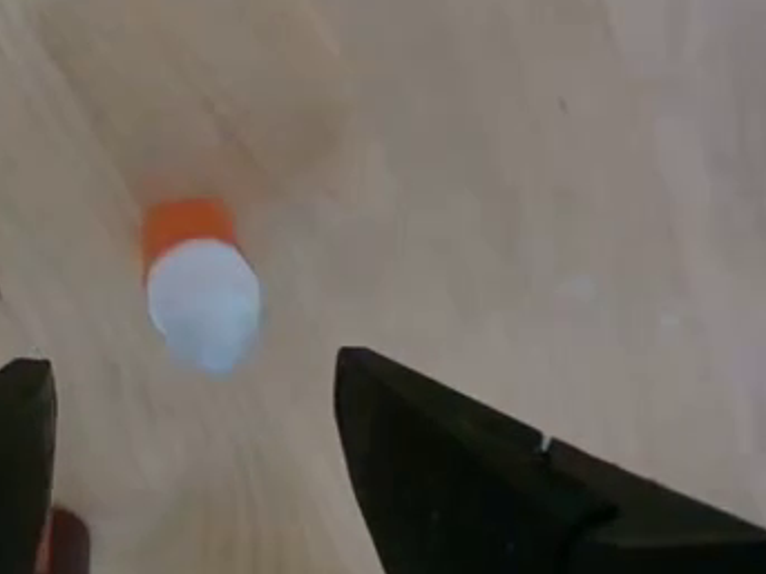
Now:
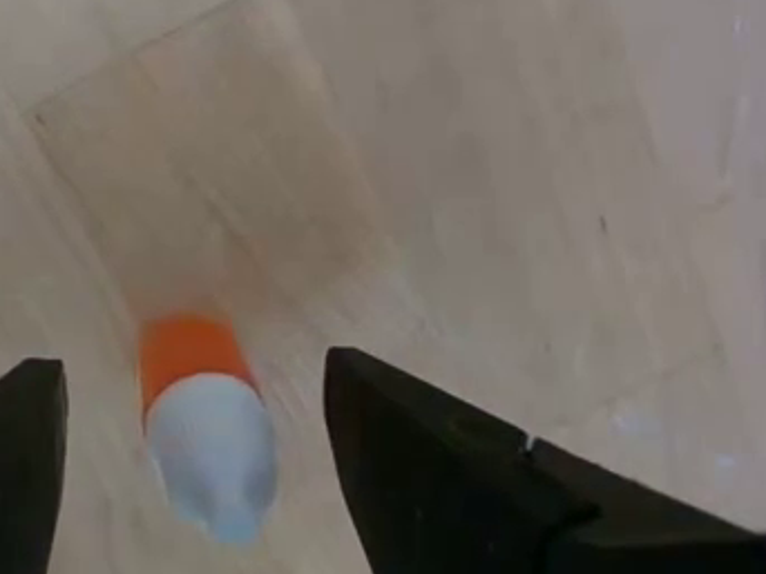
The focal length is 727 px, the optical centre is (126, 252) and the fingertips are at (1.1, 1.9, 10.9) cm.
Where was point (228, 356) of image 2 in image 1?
[220, 227]
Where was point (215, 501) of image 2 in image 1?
[205, 340]
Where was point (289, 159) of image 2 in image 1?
[274, 51]
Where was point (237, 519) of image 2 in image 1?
[224, 354]
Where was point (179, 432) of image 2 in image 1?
[175, 285]
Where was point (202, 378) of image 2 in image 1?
[196, 244]
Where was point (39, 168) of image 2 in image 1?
[44, 65]
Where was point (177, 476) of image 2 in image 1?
[174, 327]
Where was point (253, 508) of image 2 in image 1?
[238, 345]
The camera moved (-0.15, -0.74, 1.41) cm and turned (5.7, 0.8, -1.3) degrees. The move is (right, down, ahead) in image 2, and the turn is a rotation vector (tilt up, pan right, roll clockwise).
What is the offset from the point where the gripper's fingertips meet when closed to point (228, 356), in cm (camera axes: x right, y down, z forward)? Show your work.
Same point in image 1: (220, 227)
Lens distortion: small
Corrected for the turn = (220, 227) rotated by (-5.7, -0.8, 1.3) degrees = (210, 301)
Disparity in y = 301 - 356 = -55 px
Pixels from centre = 301 - 252 = 49 px
Depth = (focal length · move down - pixels from centre · move ahead) / disparity = (727 · (-0.74) - 49 · 1.41) / (-55) = (-537.98 - 69.09) / (-55) = -607.07 / (-55) = 11.0 cm
Right of the camera = (x - centre x) · depth / focal length = (228 - 126) · 11.0 / 727 = 1.5 cm
Down from the camera = (y - centre y) · depth / focal length = (356 - 252) · 11.0 / 727 = 1.6 cm
Offset = (right, down, depth) - fingertips = (1.5, 1.6, 11.0) - (1.1, 1.9, 10.9) = (0.4, -0.3, 0.1) cm
Between the fingers? yes
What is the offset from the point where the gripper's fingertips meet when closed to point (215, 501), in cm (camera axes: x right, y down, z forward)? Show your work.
Same point in image 1: (205, 340)
Lens distortion: small
Corrected for the turn = (205, 340) rotated by (-5.7, -0.8, 1.3) degrees = (193, 416)
Disparity in y = 416 - 501 = -85 px
Pixels from centre = 416 - 252 = 164 px
Depth = (focal length · move down - pixels from centre · move ahead) / disparity = (727 · (-0.74) - 164 · 1.41) / (-85) = (-537.98 - 231.24) / (-85) = -769.22 / (-85) = 9.0 cm
Right of the camera = (x - centre x) · depth / focal length = (215 - 126) · 9.0 / 727 = 1.1 cm
Down from the camera = (y - centre y) · depth / focal length = (501 - 252) · 9.0 / 727 = 3.1 cm
Offset = (right, down, depth) - fingertips = (1.1, 3.1, 9.0) - (1.1, 1.9, 10.9) = (0.0, 1.2, -1.9) cm
Between the fingers? yes
